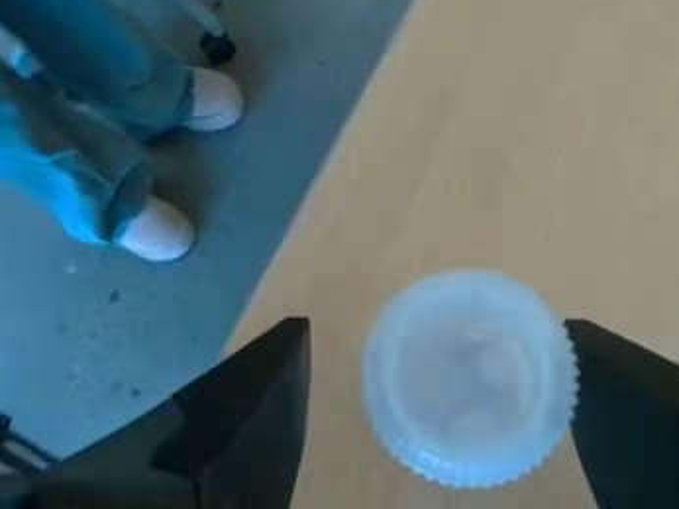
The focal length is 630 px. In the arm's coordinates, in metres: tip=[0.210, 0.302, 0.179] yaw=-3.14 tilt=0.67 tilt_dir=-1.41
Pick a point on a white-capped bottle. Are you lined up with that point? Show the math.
White-capped bottle: pixel (466, 378)
Spot straight below the gripper: (435, 349)
Gap right in the image ~ 0.004 m
Gap up in the image ~ -0.006 m
Image right, in the arm's axes = (cos(yaw), sin(yaw)) = (cos(-3.14), sin(-3.14)) = (-1.000, -0.002)
Image up, in the arm's axes = (-sin(yaw), cos(yaw)) = (0.002, -1.000)
Move = gap right * image right + gap up * image up = 0.004 * (-1.000, -0.002) + (-0.006) * (0.002, -1.000) = (-0.004, 0.006) m
New position = tip + move = (0.210, 0.302) + (-0.004, 0.006) = (0.206, 0.308) m
Length of the move = sqrt((-0.004)**2 + 0.006**2) = 0.007 m
Lined up (within 0.02 m)? 0.007 < 0.02, so yes
